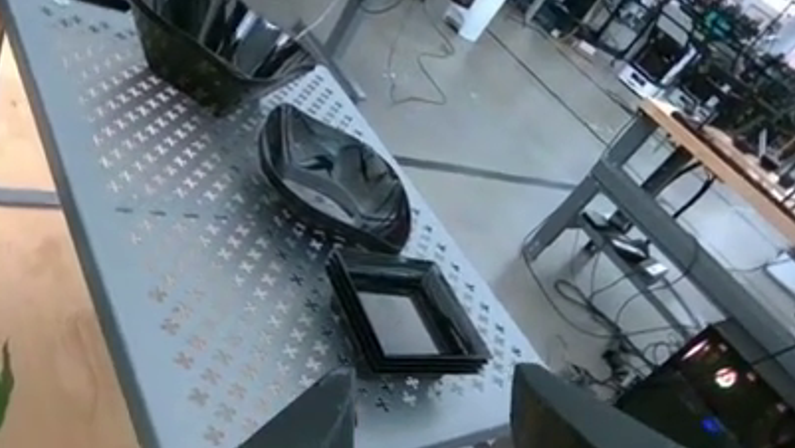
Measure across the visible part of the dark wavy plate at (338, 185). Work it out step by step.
Actual size: about 8.8 cm
Opposite edges: (258, 144), (409, 219)
Size in pixels = sqrt((409 - 258)^2 + (219 - 144)^2) = 169 px
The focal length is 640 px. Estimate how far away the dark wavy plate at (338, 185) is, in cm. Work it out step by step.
Depth = focal length * actual size / size in pixels = 640 * 8.8 / 169 = 33.3 cm
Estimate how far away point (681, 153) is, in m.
2.85
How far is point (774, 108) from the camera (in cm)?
245.8
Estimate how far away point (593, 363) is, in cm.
247.8
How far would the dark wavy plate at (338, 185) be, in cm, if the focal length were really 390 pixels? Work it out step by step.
Depth = focal length * actual size / size in pixels = 390 * 8.8 / 169 = 20.3 cm
